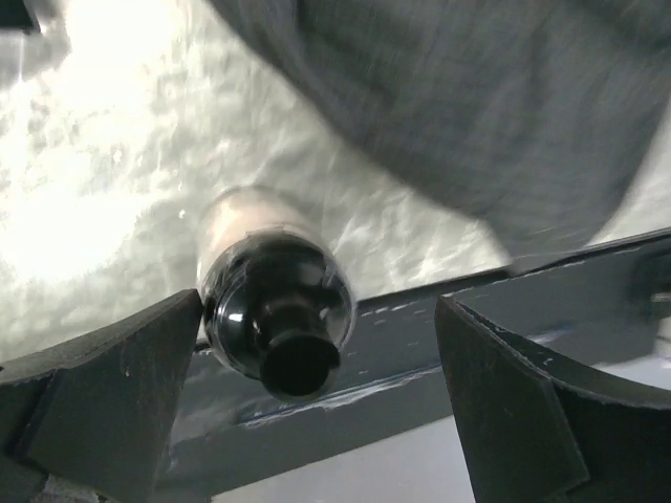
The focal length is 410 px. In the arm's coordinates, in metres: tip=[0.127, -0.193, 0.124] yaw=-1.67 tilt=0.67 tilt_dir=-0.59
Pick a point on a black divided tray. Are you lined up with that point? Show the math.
Black divided tray: pixel (236, 439)
Spot straight below the gripper: (317, 302)
Offset right in the image ≈ -0.024 m
Offset up in the image ≈ -0.152 m
Image right, in the arm's axes = (cos(yaw), sin(yaw)) = (cos(-1.67), sin(-1.67)) = (-0.099, -0.995)
Image up, in the arm's axes = (-sin(yaw), cos(yaw)) = (0.995, -0.099)
Move = offset right × image right + offset up × image up = -0.024 × (-0.099, -0.995) + (-0.152) × (0.995, -0.099) = (-0.149, 0.039) m
New position = tip + move = (0.127, -0.193) + (-0.149, 0.039) = (-0.022, -0.154) m
Length of the move = √((-0.149)² + 0.039²) = 0.154 m
Lined up (within 0.02 m)? 0.154 ≥ 0.02, so no
